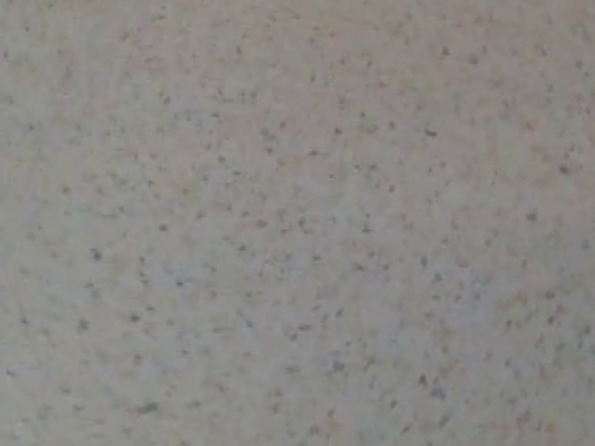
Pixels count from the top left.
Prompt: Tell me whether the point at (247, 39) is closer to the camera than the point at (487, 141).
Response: no

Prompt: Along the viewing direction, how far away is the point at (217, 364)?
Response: From where the picture was taken, the point at (217, 364) is about 303mm away.

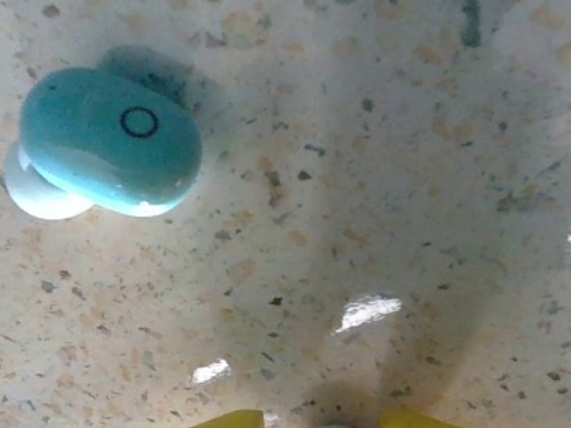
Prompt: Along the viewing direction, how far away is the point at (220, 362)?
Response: From where the picture was taken, the point at (220, 362) is about 92mm away.

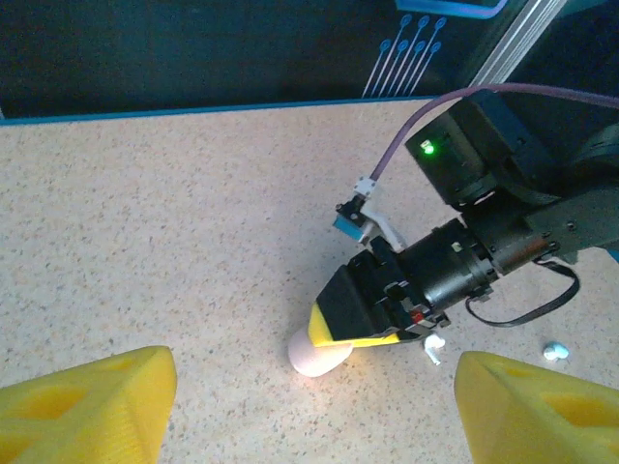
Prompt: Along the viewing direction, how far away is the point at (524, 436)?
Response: From where the picture was taken, the point at (524, 436) is about 63mm away.

